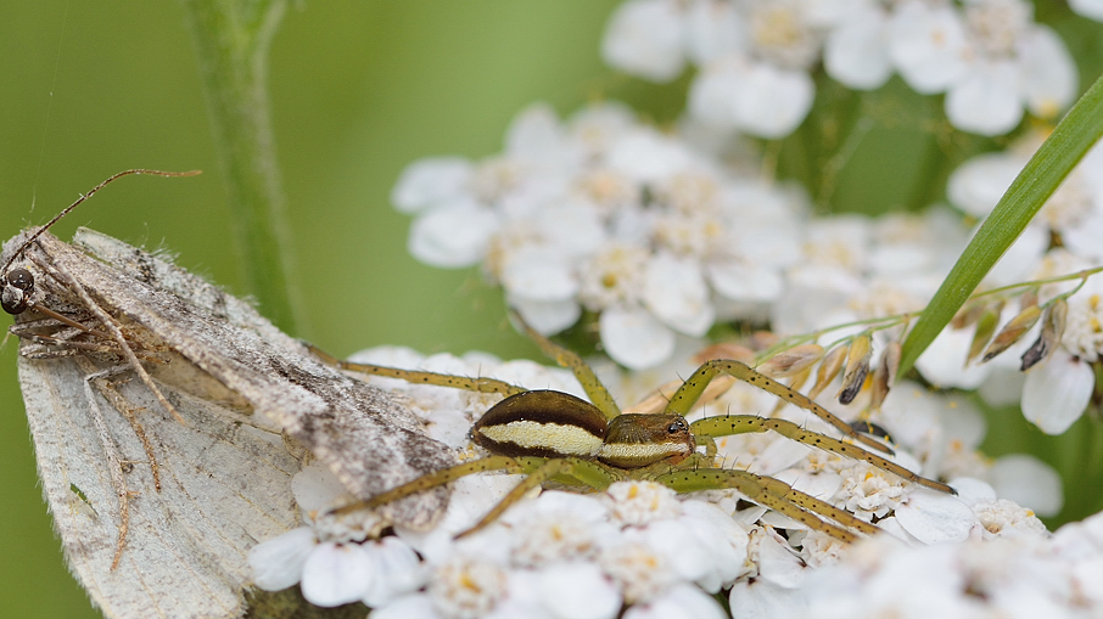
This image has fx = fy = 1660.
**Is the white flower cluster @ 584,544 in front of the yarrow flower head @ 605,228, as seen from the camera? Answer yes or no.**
yes

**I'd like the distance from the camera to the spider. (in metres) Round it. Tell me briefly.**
Estimated at 0.06 m.

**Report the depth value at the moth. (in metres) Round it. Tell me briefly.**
0.05 m from the camera.

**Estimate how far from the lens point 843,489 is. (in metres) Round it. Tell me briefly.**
Roughly 0.05 m.

